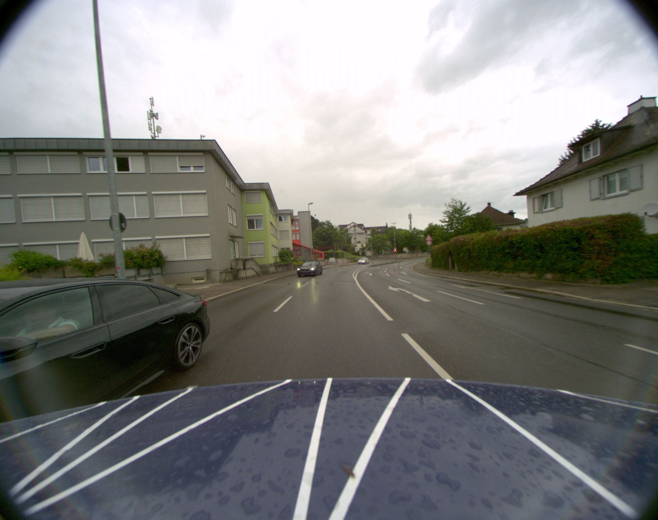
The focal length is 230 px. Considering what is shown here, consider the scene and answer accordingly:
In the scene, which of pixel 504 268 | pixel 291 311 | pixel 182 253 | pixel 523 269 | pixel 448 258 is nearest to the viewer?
pixel 291 311

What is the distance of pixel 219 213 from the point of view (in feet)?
60.2

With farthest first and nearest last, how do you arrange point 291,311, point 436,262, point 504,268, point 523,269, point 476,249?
point 436,262 → point 476,249 → point 504,268 → point 523,269 → point 291,311

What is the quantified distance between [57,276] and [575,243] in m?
24.3

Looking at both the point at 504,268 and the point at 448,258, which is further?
the point at 448,258

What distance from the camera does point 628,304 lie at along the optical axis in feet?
21.7

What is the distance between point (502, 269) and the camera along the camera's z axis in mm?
13806

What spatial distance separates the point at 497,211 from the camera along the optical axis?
39.6m

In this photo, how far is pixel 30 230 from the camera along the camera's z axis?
15.6m

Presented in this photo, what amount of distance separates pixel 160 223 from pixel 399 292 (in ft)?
56.1

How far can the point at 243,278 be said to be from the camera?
20.8 meters

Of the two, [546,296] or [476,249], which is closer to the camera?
[546,296]

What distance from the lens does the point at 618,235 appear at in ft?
27.5

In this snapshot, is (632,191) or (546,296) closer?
(546,296)

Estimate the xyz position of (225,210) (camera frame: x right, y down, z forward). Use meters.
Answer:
(-9.03, -4.49, 19.83)

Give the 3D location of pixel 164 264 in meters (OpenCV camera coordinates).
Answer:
(-12.04, 0.12, 16.77)

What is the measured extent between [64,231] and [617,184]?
34.7 metres

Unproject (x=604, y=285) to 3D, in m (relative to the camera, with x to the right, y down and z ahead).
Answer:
(10.26, 0.87, 8.65)

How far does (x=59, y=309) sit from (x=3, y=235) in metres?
23.6

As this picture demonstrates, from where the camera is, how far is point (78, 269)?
39.7 ft

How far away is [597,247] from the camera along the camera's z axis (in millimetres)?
8569

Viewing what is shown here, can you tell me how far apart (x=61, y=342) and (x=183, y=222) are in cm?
1728

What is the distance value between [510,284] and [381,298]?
6958 millimetres
